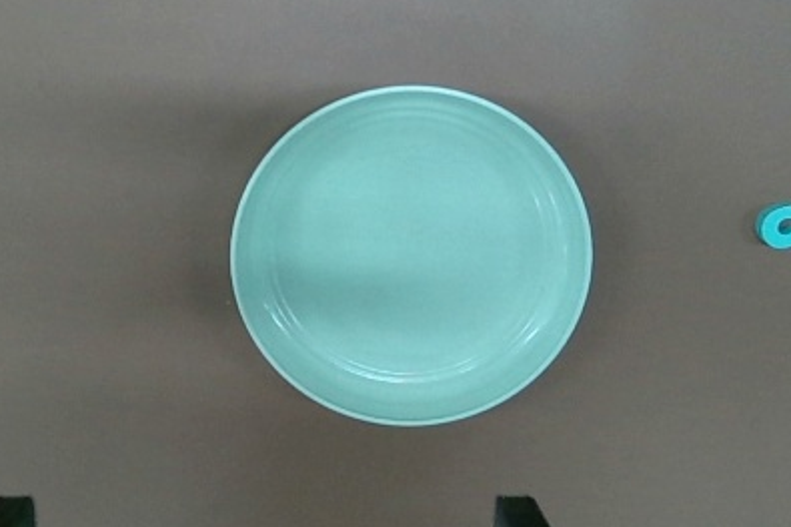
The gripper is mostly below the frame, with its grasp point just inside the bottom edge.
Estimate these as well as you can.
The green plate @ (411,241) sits 12 inches from the gripper's fingertips.
